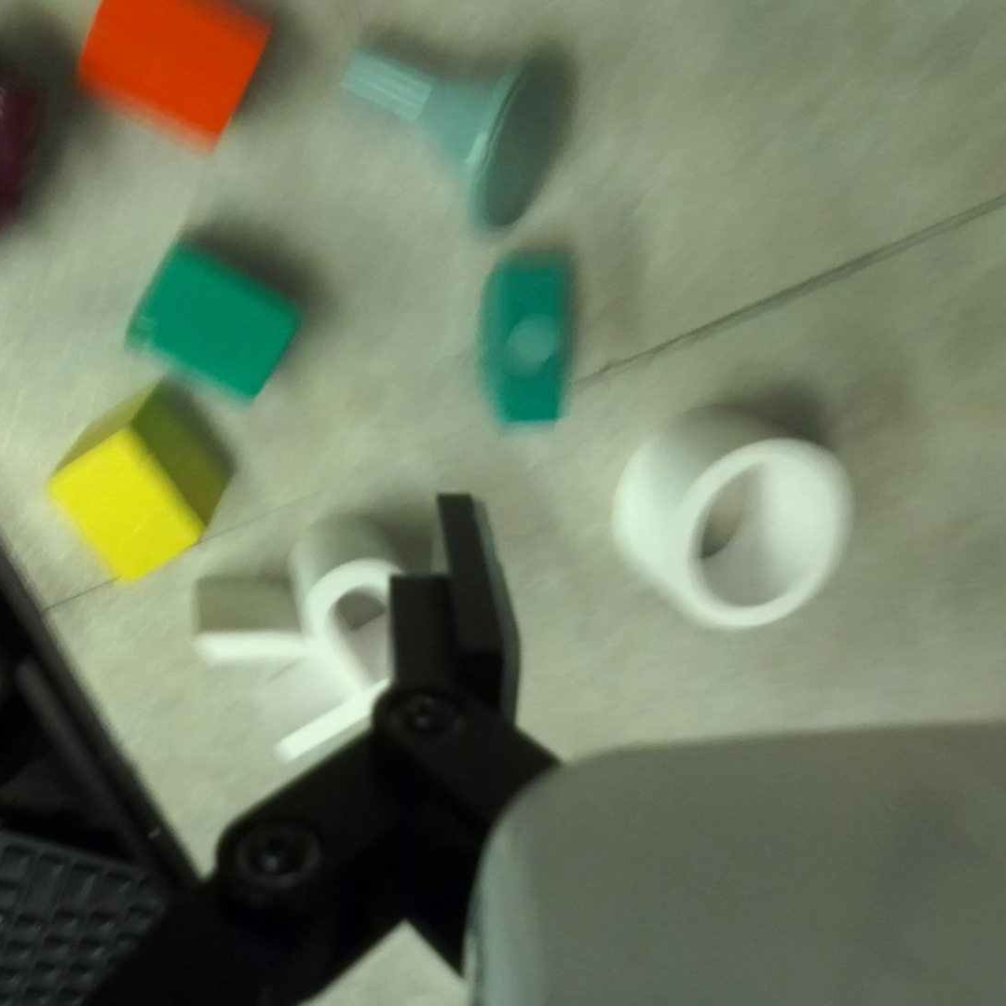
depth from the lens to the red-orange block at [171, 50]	25.5 cm
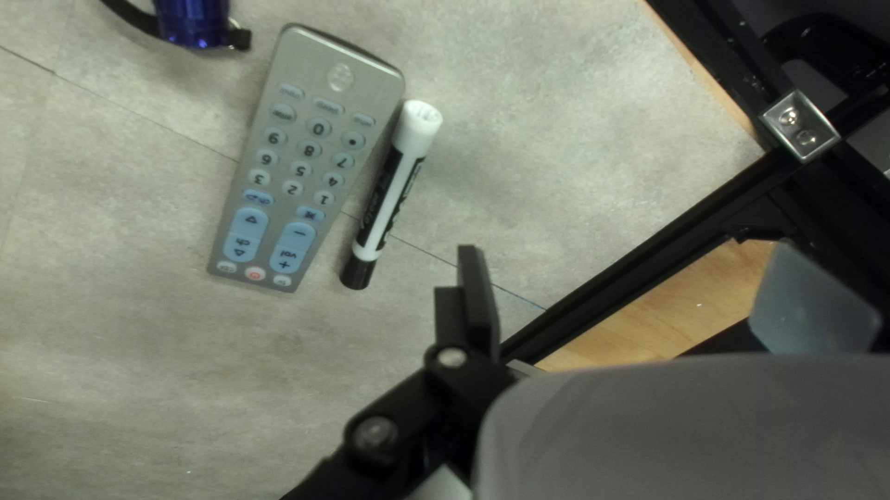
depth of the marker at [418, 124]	21.6 cm
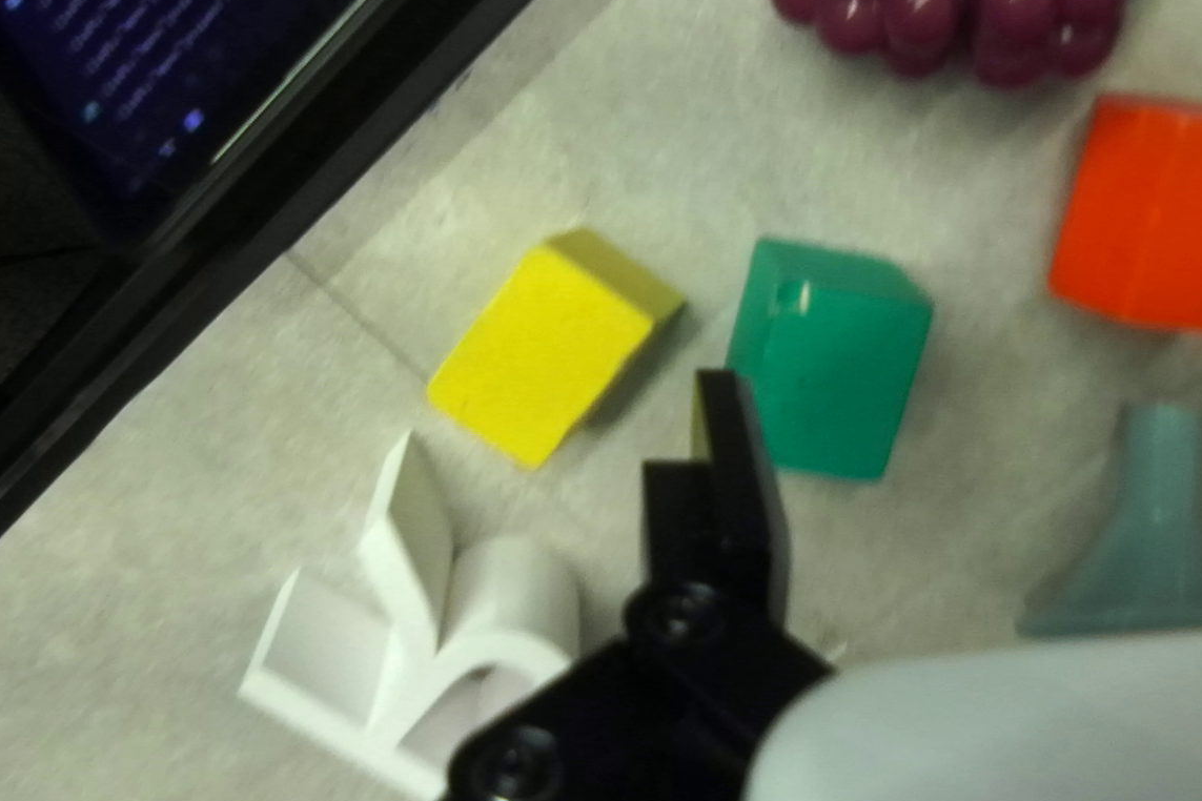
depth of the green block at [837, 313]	22.4 cm
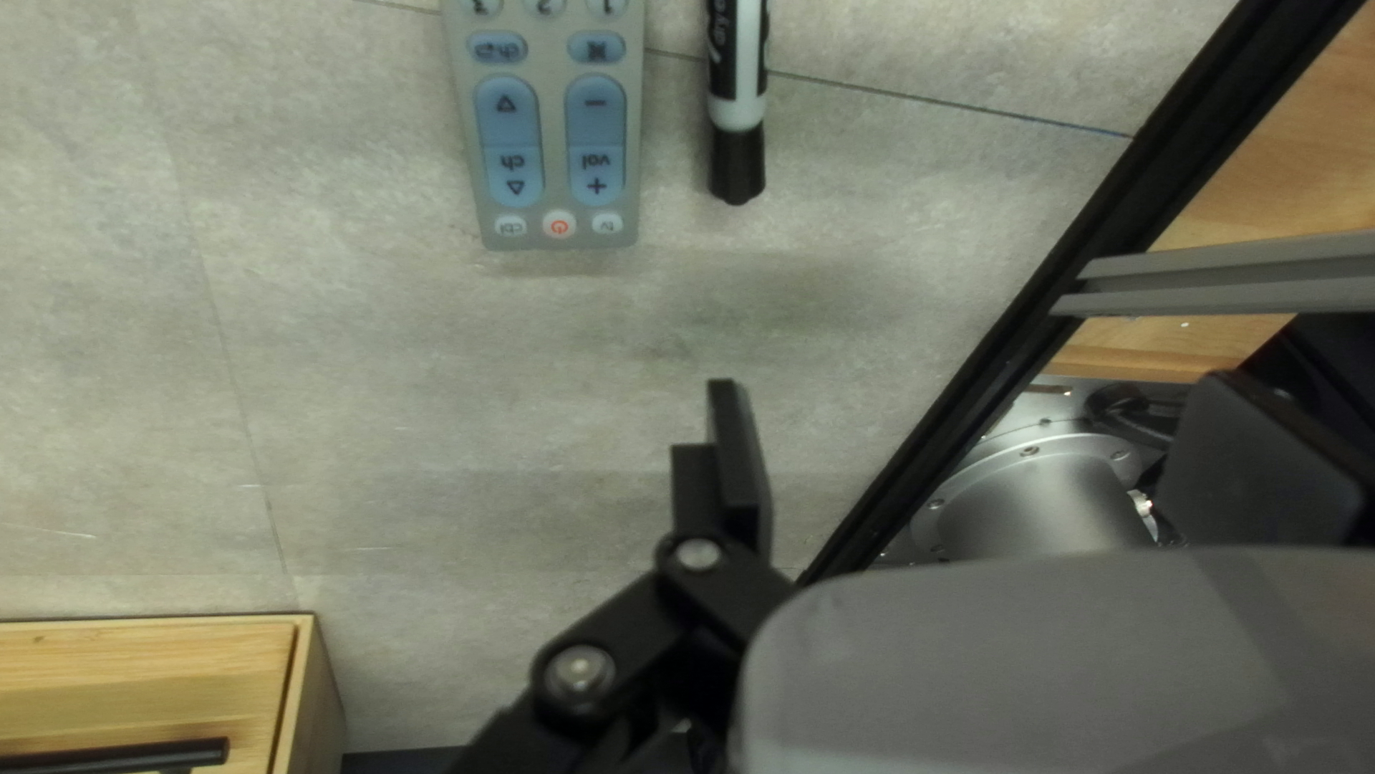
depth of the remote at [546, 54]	18.6 cm
